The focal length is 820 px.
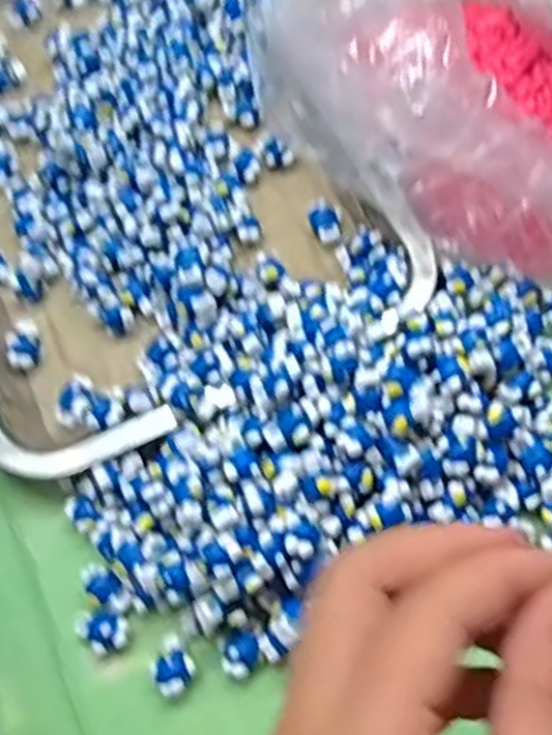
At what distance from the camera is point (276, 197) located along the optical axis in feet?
1.336

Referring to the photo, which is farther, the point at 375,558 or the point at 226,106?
the point at 226,106

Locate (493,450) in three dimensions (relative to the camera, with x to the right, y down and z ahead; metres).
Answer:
(0.086, 0.033, 0.318)

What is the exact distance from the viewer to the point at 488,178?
13.15 inches

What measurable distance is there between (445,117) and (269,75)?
12.6cm

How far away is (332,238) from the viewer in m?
0.388

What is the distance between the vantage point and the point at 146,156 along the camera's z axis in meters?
0.395

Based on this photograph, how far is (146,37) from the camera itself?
446mm

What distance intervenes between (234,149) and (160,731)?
27.0 cm

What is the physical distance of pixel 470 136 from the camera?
0.331 m

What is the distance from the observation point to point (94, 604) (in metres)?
0.318

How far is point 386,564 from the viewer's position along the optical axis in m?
0.196

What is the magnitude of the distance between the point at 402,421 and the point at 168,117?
203 millimetres

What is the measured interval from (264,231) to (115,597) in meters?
0.184

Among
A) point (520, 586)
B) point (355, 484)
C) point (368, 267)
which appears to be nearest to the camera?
point (520, 586)

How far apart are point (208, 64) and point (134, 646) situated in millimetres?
290

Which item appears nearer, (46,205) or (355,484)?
(355,484)

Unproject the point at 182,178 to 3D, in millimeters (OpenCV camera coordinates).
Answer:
(-43, -88, 392)

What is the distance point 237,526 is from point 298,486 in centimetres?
2.7

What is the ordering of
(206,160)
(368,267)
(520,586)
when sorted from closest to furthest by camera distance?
(520,586) → (368,267) → (206,160)

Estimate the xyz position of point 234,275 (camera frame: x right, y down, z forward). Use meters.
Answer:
(-0.018, -0.040, 0.369)

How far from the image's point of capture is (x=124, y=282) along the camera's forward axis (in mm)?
381
